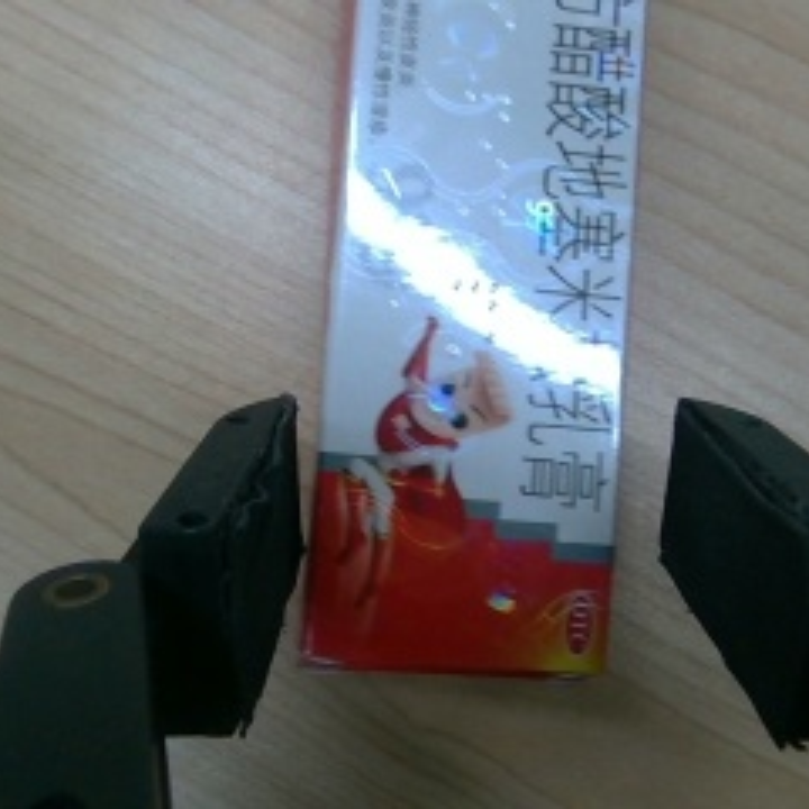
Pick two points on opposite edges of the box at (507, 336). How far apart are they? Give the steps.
Real span ≈ 4.3 cm
Opposite edges: (328, 324), (621, 344)
Span in pixels = √((621 − 328)² + (344 − 324)²) = 294 px
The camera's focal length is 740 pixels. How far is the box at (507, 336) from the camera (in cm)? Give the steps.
Distance = focal length × real span / span in pixels = 740 × 4.3 / 294 = 10.8 cm
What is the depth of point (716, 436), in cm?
8.6
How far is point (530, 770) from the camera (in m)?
0.120
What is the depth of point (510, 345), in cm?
11.1
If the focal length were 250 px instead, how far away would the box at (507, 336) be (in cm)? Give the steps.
Distance = focal length × real span / span in pixels = 250 × 4.3 / 294 = 3.7 cm
